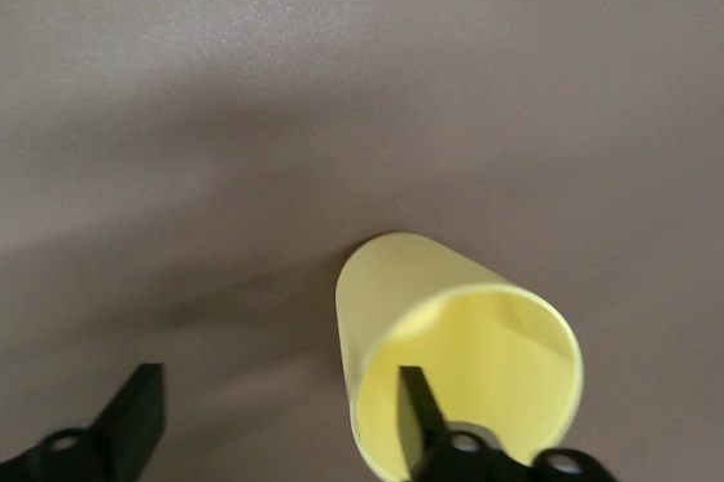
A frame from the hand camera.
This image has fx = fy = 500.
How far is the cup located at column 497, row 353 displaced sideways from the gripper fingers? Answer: 8.5 cm right
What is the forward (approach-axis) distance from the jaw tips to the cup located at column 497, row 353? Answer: approx. 3.7 cm
